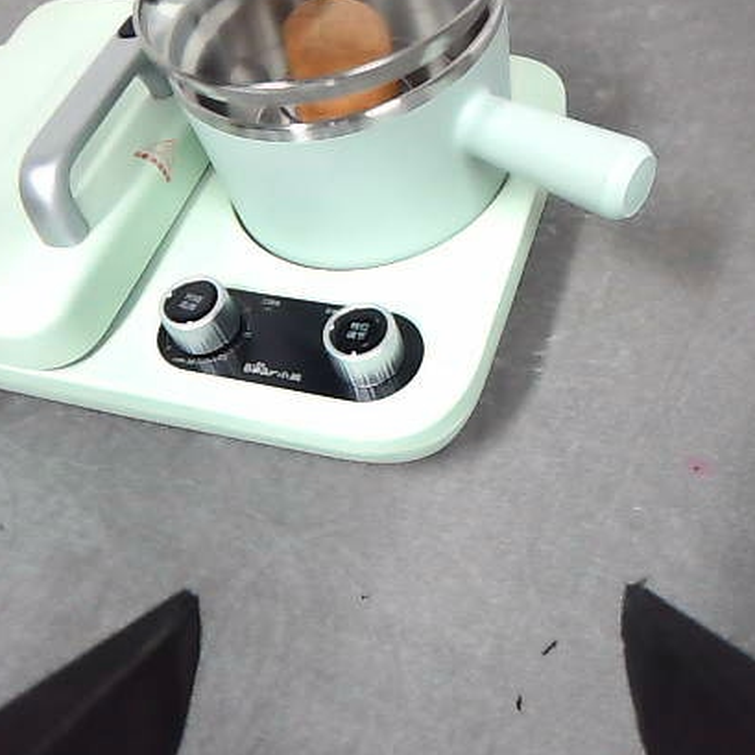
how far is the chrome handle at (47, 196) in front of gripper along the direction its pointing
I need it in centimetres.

29.2cm.

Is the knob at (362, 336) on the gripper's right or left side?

Left.

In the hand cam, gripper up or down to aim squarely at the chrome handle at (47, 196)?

Up.

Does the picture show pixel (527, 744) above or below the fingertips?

Below.

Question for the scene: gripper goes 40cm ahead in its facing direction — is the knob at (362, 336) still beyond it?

No.

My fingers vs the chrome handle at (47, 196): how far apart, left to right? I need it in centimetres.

16.6cm to the left.

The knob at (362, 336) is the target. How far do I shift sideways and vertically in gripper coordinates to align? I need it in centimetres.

2.0cm to the left / 2.6cm down.

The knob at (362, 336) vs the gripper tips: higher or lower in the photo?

Higher.

